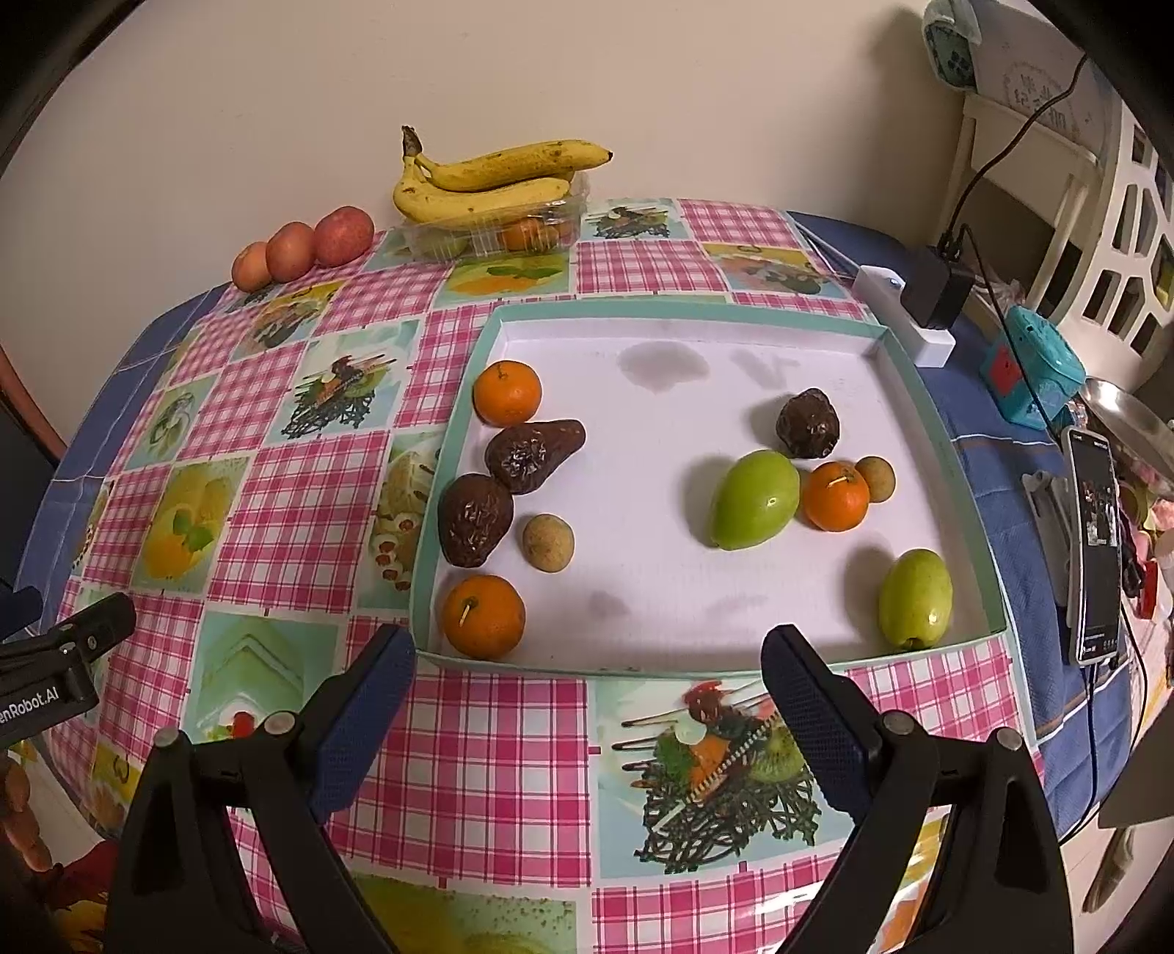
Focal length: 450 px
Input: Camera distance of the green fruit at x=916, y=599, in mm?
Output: Estimated at 158 mm.
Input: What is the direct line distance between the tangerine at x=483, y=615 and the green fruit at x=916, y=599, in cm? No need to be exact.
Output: Looks like 19 cm.
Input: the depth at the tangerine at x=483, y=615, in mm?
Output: Somewhere near 175 mm.
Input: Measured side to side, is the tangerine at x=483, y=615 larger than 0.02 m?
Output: yes
